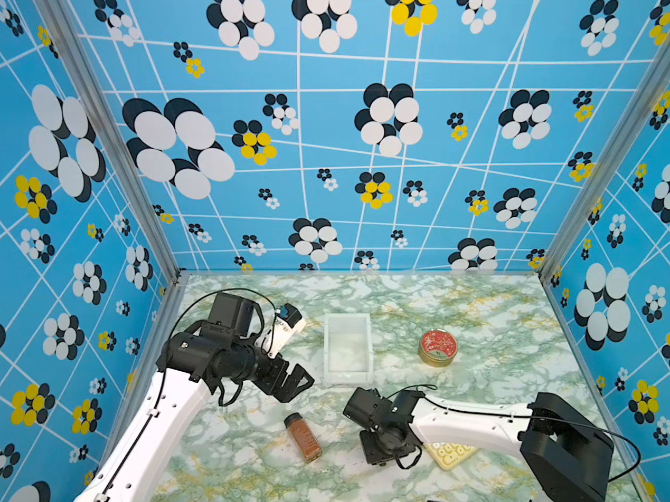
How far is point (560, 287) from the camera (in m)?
1.194
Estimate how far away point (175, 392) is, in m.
0.471
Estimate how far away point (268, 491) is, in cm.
82.4
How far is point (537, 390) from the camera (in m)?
0.967
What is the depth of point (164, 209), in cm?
108.8
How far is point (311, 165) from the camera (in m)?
0.996
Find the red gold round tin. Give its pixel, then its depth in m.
(437, 348), 1.004 m
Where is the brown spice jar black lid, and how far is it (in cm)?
(310, 451), 84.1 cm
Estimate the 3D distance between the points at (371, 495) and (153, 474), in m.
0.523
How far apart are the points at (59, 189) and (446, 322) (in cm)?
97.0
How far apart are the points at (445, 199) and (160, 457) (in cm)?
92.7
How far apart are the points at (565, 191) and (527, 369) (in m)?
0.483
